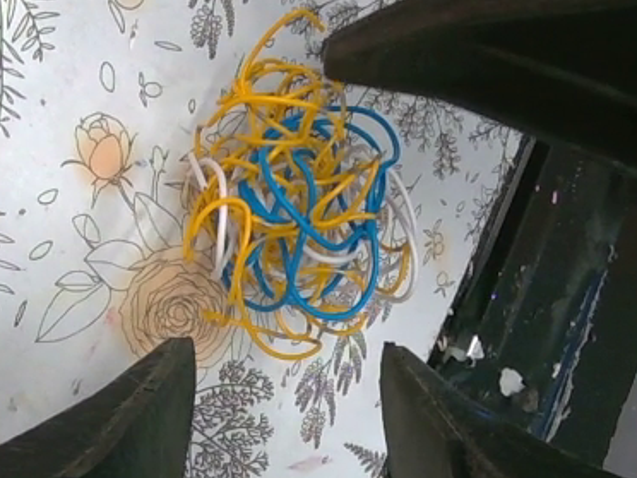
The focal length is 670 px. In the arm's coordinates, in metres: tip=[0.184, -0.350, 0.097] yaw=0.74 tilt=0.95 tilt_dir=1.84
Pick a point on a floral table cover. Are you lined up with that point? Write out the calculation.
Floral table cover: pixel (0, 40)
Spot straight below the gripper: (161, 319)
Offset right in the picture ≈ -0.048 m
Offset up in the picture ≈ 0.080 m
Picture right, in the arm's axes = (cos(yaw), sin(yaw)) = (cos(0.74), sin(0.74)) = (0.738, 0.674)
Picture up, in the arm's axes = (-sin(yaw), cos(yaw)) = (-0.674, 0.738)
Move = offset right × picture right + offset up × picture up = -0.048 × (0.738, 0.674) + 0.080 × (-0.674, 0.738) = (-0.089, 0.027) m
New position = tip + move = (0.184, -0.350) + (-0.089, 0.027) = (0.095, -0.323) m
Length of the move = √((-0.089)² + 0.027²) = 0.093 m
Lined up (within 0.02 m)? 0.093 ≥ 0.02, so no
